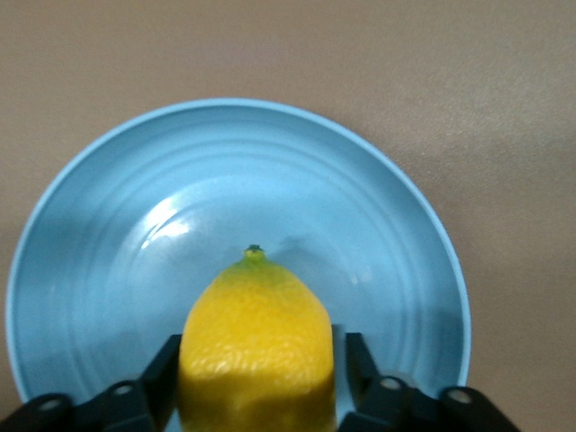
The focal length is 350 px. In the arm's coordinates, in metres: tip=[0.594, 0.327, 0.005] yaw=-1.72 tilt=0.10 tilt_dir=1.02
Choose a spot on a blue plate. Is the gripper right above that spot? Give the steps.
Blue plate: pixel (158, 206)
Where the gripper would land: (267, 344)
Error right in the picture ≈ -0.047 m
Error up in the picture ≈ 0.066 m
Picture right, in the arm's axes = (cos(yaw), sin(yaw)) = (cos(-1.72), sin(-1.72)) = (-0.149, -0.989)
Picture up, in the arm's axes = (-sin(yaw), cos(yaw)) = (0.989, -0.149)
Move = error right × picture right + error up × picture up = -0.047 × (-0.149, -0.989) + 0.066 × (0.989, -0.149) = (0.072, 0.037) m
Goal = tip + move = (0.594, 0.327) + (0.072, 0.037) = (0.666, 0.364) m
Length of the move = √(0.072² + 0.037²) = 0.081 m
Lined up (within 0.02 m)? 0.081 ≥ 0.02, so no
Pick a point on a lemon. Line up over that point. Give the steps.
Lemon: pixel (256, 359)
Where the gripper would land: (267, 344)
Error right in the picture ≈ 0.006 m (as if seen from straight overhead; perspective puts the point's pixel left of the landing spot)
Error up in the picture ≈ 0.020 m (as if seen from straight overhead; perspective puts the point's pixel below the landing spot)
Picture right, in the arm's axes = (cos(yaw), sin(yaw)) = (cos(-1.72), sin(-1.72)) = (-0.149, -0.989)
Picture up, in the arm's axes = (-sin(yaw), cos(yaw)) = (0.989, -0.149)
Move = error right × picture right + error up × picture up = 0.006 × (-0.149, -0.989) + 0.020 × (0.989, -0.149) = (0.019, -0.009) m
Goal = tip + move = (0.594, 0.327) + (0.019, -0.009) = (0.613, 0.318) m
Length of the move = √(0.019² + (-0.009)²) = 0.021 m
Lined up to begin with (within 0.02 m)? 0.021 ≥ 0.02, so no
